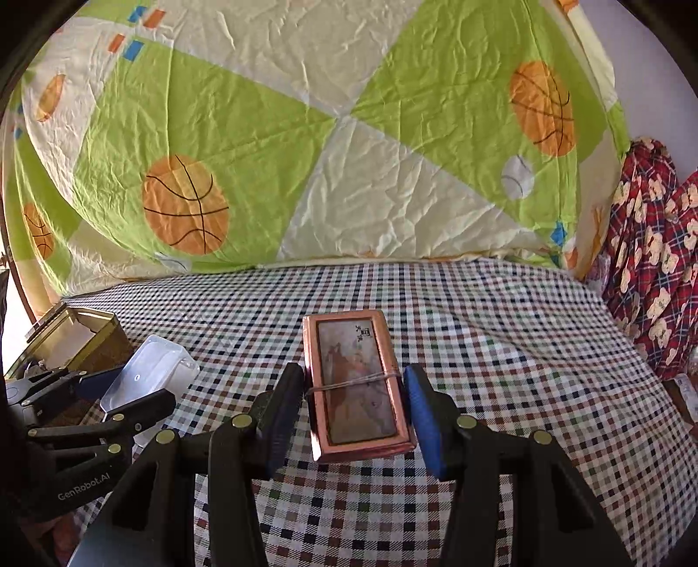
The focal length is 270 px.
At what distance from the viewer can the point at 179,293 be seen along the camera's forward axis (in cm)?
35.1

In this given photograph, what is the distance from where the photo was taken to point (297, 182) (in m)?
0.312

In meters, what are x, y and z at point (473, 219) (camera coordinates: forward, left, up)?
(0.336, -0.169, 0.113)

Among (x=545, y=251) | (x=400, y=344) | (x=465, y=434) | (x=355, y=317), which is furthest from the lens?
(x=545, y=251)

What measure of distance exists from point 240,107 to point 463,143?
0.954ft

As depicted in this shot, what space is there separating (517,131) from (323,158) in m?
0.276

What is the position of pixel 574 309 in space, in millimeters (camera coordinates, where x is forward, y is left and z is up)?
(255, -284, -12)

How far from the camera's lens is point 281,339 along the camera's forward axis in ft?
0.849

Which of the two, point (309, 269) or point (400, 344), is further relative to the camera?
point (309, 269)

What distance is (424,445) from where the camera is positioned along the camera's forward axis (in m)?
0.080

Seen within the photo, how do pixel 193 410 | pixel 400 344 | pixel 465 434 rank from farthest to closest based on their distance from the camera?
pixel 400 344 > pixel 193 410 > pixel 465 434

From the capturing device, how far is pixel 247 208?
324mm

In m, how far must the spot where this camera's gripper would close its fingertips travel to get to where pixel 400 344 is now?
0.121

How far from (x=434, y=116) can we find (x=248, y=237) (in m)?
0.296

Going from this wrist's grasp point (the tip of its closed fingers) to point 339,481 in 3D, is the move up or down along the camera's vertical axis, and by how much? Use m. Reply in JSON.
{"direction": "down", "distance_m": 0.073}

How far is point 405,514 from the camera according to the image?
0.114m

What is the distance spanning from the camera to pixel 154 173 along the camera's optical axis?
0.919 feet

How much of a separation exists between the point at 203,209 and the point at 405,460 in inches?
14.71

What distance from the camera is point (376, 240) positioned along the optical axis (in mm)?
358

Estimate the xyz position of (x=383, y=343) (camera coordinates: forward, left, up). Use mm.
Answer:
(124, -14, -20)

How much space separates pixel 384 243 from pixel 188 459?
0.338 m

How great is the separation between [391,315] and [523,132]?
32.2cm

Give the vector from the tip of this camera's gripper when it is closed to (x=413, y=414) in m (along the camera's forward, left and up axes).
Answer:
(-0.032, -0.023, -0.008)

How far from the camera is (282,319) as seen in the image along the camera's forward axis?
28.8 cm

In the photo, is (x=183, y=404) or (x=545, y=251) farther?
(x=545, y=251)

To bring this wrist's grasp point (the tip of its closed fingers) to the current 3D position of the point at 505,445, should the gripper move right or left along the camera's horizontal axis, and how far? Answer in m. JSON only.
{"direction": "right", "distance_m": 0.047}

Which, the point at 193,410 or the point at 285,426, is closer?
the point at 285,426
